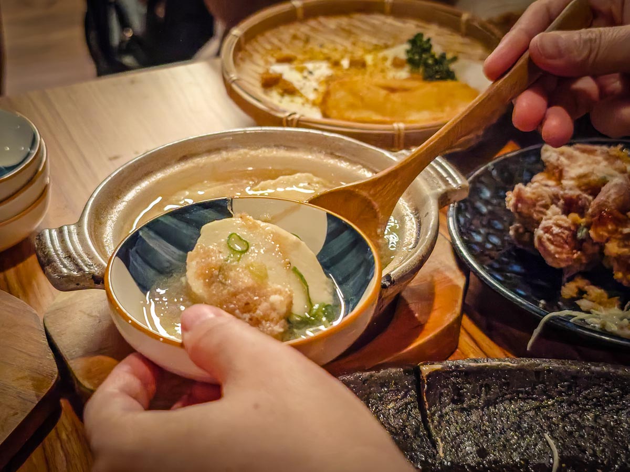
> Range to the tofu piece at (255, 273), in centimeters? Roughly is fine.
32 centimeters
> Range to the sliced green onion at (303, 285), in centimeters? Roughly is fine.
33 centimeters
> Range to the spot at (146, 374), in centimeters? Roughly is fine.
31 centimeters
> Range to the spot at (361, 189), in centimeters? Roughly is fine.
40 centimeters
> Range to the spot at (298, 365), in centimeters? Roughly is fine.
26 centimeters
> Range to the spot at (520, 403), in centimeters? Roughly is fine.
35 centimeters
